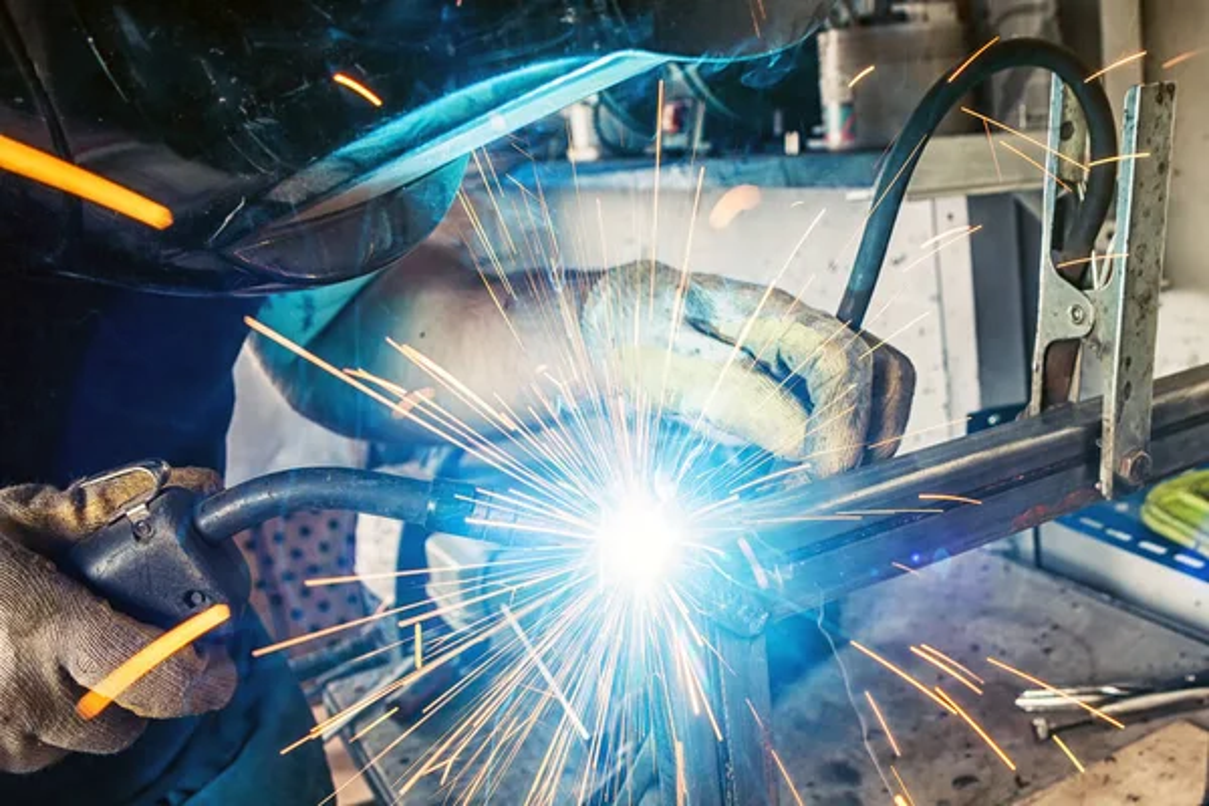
the welding torch at (202,551) est. width (centimeters): 6
the welding glove at (752,363)/the welding torch at (202,551) closer to camera: welding torch
the clamp depth (from camera) (centimeters): 66
